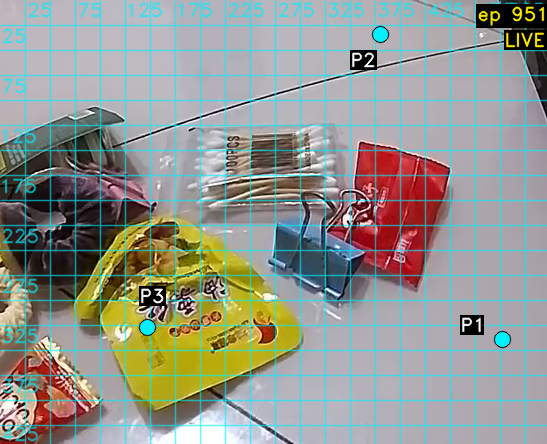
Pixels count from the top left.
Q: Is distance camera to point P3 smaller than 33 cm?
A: Yes
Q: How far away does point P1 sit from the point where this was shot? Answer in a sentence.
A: Along the camera's viewing axis, point P1 is 28.0 cm out.
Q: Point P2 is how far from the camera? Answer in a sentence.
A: From where the picture was taken, point P2 is about 45.7 cm away.
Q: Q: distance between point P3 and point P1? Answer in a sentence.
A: As the crow flies, point P3 to point P1 is 16.7 cm.
